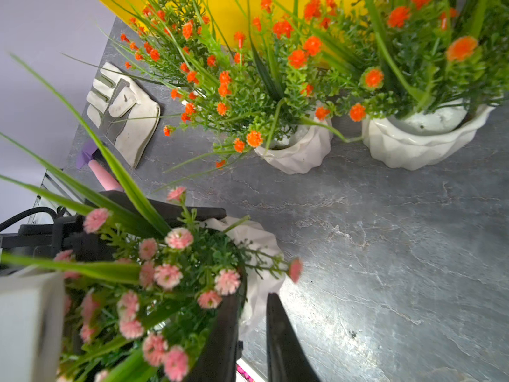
Give the vertical distance between the gripper's pointing direction and the white pot @ (406, 150) in the hand-mounted camera view. (in cm)
Up 3.2 centimetres
left or right of the jaws: the long green leaf @ (134, 224)
Left
distance gripper fingertips→the pink plant @ (168, 275) (cm)?
About 3.8 centimetres
Tell me the distance from the viewpoint to the white pot @ (406, 150). (in cm)
About 18.1 centimetres
In this picture, the white pot @ (406, 150) is left of the gripper or right?
Right
